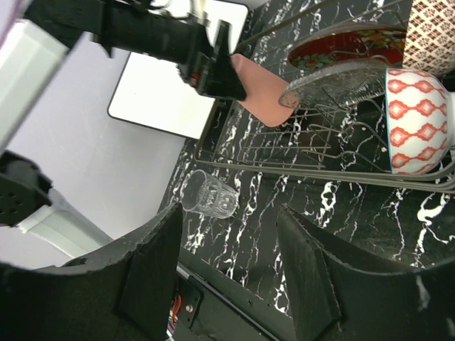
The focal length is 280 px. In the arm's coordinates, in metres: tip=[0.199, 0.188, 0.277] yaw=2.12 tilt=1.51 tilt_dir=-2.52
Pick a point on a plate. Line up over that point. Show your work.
Plate: pixel (352, 40)
Where the gripper would land: (415, 285)
Error right in the image ≈ 0.065 m (measured parallel to the ground, though from here the point appears left of the landing spot)
Error up in the image ≈ 0.242 m
Image right, in the arm's axes = (cos(yaw), sin(yaw)) = (cos(2.12), sin(2.12)) = (-0.522, 0.853)
Image up, in the arm's axes = (-sin(yaw), cos(yaw)) = (-0.853, -0.522)
Move = error right × image right + error up × image up = 0.065 × (-0.522, 0.853) + 0.242 × (-0.853, -0.522) = (-0.240, -0.071) m
New position = tip + move = (0.199, 0.188) + (-0.240, -0.071) = (-0.041, 0.117) m
Distance to move = √((-0.240)² + (-0.071)²) = 0.250 m
Lined up before moving (within 0.02 m)? 0.250 ≥ 0.02, so no
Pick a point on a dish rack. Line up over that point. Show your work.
Dish rack: pixel (330, 141)
Where the gripper would land: (415, 285)
Error right in the image ≈ -0.043 m
Error up in the image ≈ 0.225 m
Image right, in the arm's axes = (cos(yaw), sin(yaw)) = (cos(2.12), sin(2.12)) = (-0.522, 0.853)
Image up, in the arm's axes = (-sin(yaw), cos(yaw)) = (-0.853, -0.522)
Move = error right × image right + error up × image up = -0.043 × (-0.522, 0.853) + 0.225 × (-0.853, -0.522) = (-0.169, -0.154) m
New position = tip + move = (0.199, 0.188) + (-0.169, -0.154) = (0.030, 0.034) m
Distance to move = √((-0.169)² + (-0.154)²) = 0.229 m
Lined up before moving (within 0.02 m)? 0.229 ≥ 0.02, so no
